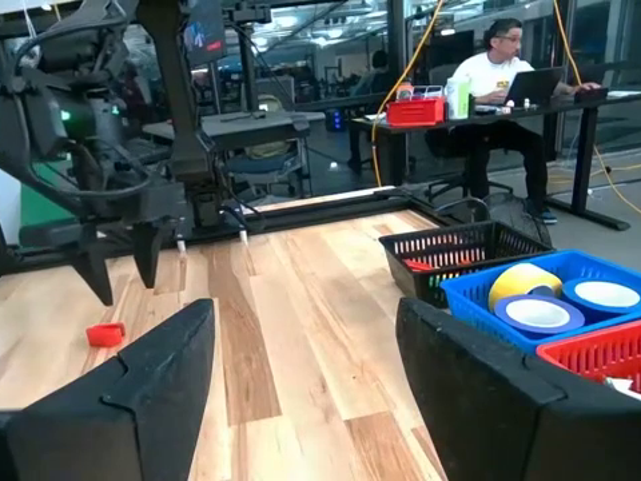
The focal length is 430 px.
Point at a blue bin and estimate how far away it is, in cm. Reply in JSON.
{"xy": [570, 265], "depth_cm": 41.7}
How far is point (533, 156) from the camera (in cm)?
259.7
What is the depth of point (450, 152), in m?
2.663
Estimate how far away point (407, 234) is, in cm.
52.5
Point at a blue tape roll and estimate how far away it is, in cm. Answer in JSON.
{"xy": [540, 314], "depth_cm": 33.9}
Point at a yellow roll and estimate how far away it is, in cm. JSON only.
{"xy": [525, 279], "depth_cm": 38.0}
